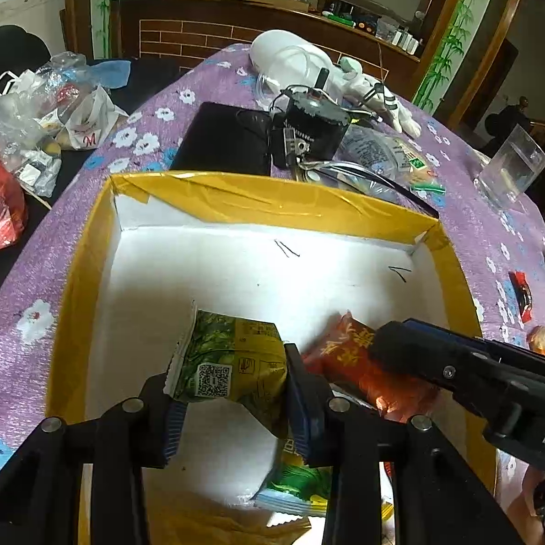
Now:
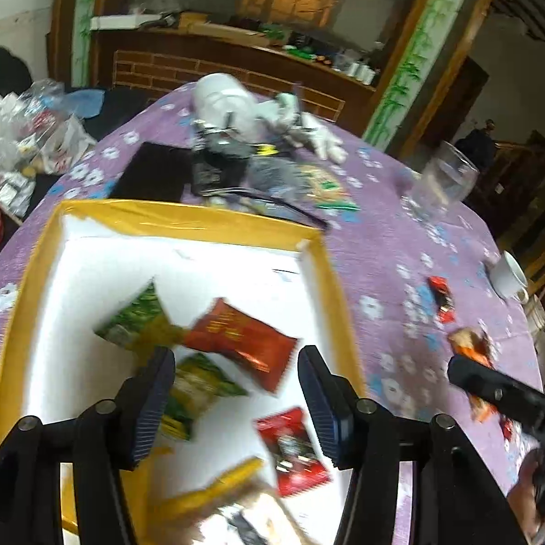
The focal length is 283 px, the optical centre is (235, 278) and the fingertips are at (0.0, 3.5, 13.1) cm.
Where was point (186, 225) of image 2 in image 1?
[290, 209]
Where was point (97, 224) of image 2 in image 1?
[165, 207]
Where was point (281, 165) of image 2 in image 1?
[375, 137]
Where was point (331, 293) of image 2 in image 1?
[459, 297]
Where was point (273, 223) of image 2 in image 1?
[388, 209]
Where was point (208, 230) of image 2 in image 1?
[319, 216]
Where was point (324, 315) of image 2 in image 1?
[448, 323]
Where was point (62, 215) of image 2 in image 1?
[113, 195]
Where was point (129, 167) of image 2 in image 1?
[191, 131]
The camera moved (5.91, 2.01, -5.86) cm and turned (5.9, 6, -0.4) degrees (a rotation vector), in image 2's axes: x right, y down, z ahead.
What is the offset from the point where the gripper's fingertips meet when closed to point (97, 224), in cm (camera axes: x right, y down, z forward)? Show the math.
Same point in image 1: (165, 207)
Lens distortion: too large to triangulate
Estimated depth ~ 21.4 cm
Right of the camera ~ -11.6 cm
Down from the camera ~ -4.5 cm
Offset = (right, down, depth) - fingertips = (-11.6, -4.5, 21.4) - (0.0, 3.5, 13.1) = (-11.6, -8.0, 8.3) cm
Is that point where the fingertips would close? no
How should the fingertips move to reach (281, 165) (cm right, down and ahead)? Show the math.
Same point in image 1: (375, 137)
Lens distortion: too large to triangulate
Estimated depth ~ 30.9 cm
Right of the camera ~ 5.3 cm
Down from the camera ~ -13.2 cm
Offset = (right, down, depth) - fingertips = (5.3, -13.2, 30.9) - (0.0, 3.5, 13.1) = (5.3, -16.7, 17.8) cm
Is that point where the fingertips would close? no
